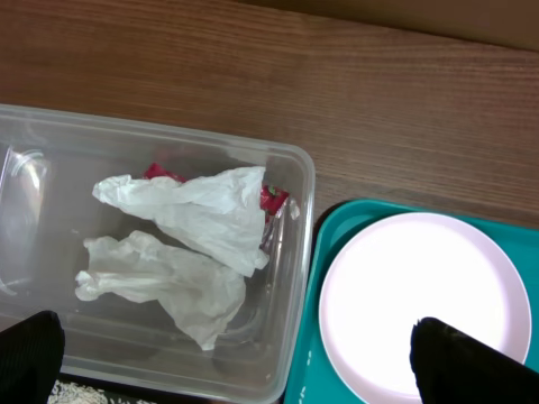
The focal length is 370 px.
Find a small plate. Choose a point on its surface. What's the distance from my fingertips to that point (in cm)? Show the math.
Where the fingertips would meet: pixel (235, 332), depth ≈ 9.5 cm
Small plate: pixel (421, 267), depth ≈ 34.4 cm
Forward = object depth − fingertip depth = 34.4 − 9.5 = 24.9 cm
Right of the fingertips ≈ 17.4 cm
Down from the fingertips ≈ 2.7 cm
Straight-line distance = √(forward² + right² + down²) = √(24.9² + 17.4² + 2.7²) = 30.5 cm
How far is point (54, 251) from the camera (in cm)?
37.1
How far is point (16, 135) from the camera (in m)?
0.338
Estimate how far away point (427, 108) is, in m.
0.365
